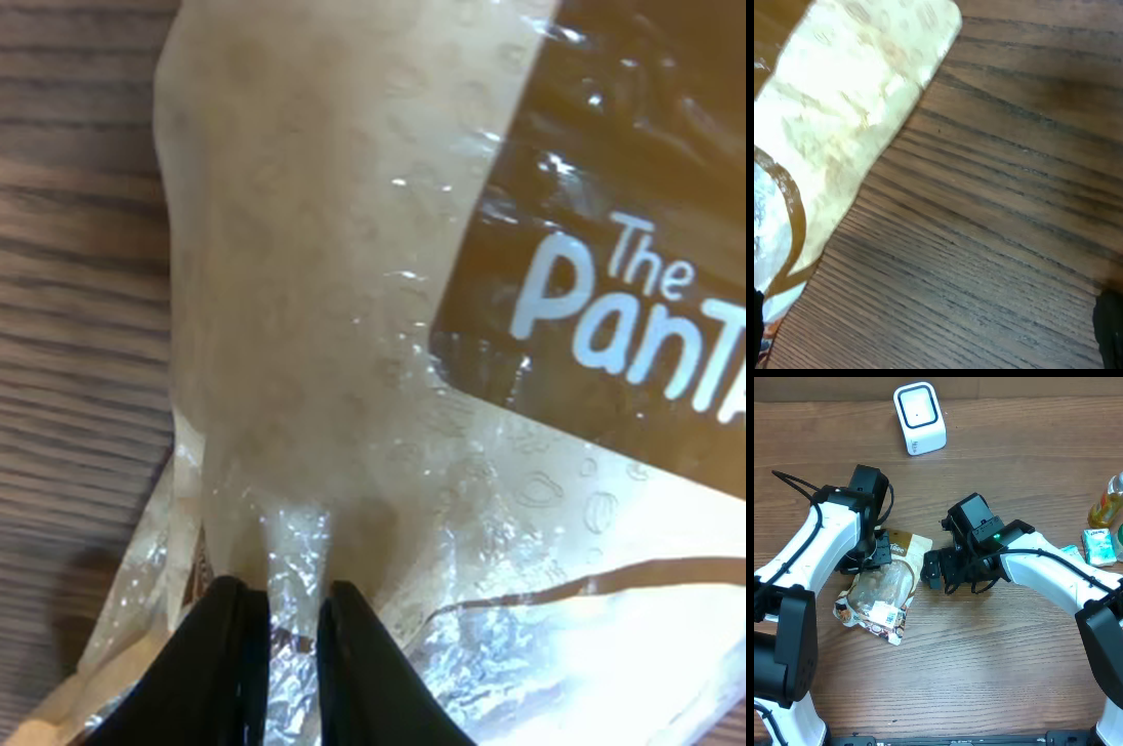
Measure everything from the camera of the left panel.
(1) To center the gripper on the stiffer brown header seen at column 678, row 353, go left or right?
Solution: Right.
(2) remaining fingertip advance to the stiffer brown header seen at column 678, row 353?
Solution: 0.007 meters.
